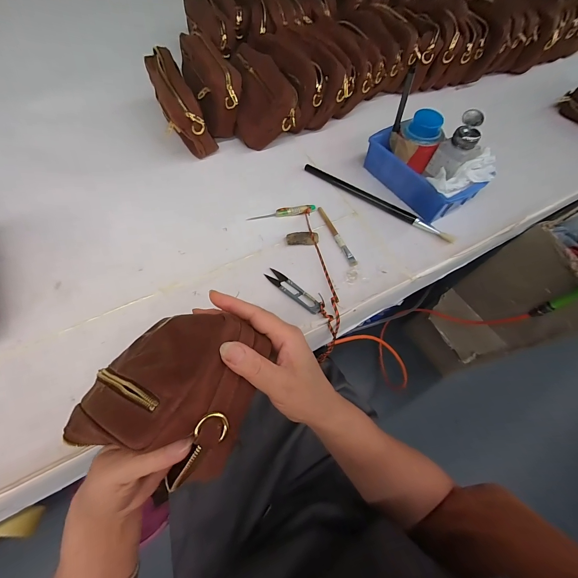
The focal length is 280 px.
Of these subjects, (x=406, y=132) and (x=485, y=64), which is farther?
(x=485, y=64)

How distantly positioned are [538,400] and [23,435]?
1.210 meters

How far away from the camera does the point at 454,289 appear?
0.871 metres

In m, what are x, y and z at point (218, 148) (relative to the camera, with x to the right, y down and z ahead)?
(-0.143, -0.285, 0.568)

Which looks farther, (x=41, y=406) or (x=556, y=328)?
(x=556, y=328)

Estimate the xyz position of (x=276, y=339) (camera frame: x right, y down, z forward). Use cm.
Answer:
(-1.1, 4.4, 24.6)

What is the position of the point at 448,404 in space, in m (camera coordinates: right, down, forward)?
(0.656, 0.474, 1.158)

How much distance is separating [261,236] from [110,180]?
298 mm

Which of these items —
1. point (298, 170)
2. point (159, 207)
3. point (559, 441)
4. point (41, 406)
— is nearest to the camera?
point (41, 406)

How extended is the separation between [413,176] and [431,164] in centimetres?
7.0

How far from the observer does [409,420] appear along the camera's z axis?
133.4 cm

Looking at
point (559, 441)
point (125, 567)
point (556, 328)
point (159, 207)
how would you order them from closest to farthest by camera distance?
1. point (125, 567)
2. point (159, 207)
3. point (556, 328)
4. point (559, 441)

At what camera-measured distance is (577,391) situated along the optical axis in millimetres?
745

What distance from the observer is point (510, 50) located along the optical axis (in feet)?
2.367

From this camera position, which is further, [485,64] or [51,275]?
[485,64]

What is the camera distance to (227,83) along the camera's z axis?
1.640ft

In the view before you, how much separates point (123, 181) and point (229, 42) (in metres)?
0.395

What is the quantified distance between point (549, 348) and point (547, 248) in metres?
0.289

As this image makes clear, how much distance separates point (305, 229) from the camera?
0.467 metres

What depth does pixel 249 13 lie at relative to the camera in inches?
25.15

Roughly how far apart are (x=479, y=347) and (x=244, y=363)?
933 millimetres

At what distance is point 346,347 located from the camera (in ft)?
4.598

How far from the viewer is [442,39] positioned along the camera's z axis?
64.9 centimetres
